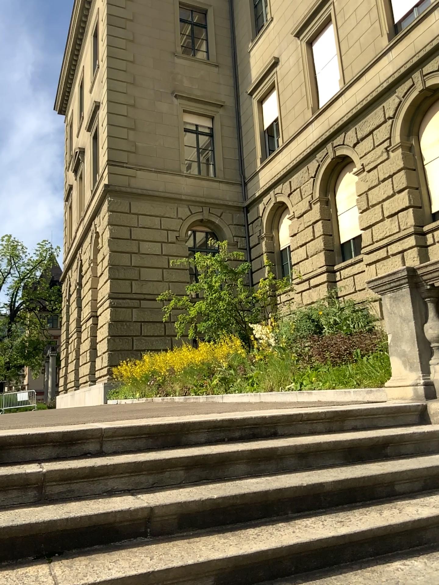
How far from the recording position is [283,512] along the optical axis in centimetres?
228

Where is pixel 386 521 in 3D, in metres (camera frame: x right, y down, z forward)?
(0.75, 1.06, 2.19)

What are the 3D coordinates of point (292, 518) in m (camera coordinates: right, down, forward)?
(0.33, 1.05, 2.20)

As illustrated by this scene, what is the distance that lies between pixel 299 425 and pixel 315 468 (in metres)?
0.51

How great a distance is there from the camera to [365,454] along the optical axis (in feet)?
9.50

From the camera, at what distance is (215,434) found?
2889 mm

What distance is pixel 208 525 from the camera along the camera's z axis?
2125 mm

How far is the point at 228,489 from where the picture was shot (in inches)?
89.3

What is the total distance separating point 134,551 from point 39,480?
66 cm

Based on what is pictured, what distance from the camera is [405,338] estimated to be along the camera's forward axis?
13.3ft

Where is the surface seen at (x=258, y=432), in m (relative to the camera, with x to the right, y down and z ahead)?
(0.24, 0.89, 2.99)

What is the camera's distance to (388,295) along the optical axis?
4.16 meters

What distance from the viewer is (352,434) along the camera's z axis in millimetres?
3057

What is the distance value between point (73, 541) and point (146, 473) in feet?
1.71

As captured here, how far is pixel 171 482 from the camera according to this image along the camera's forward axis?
2328 mm
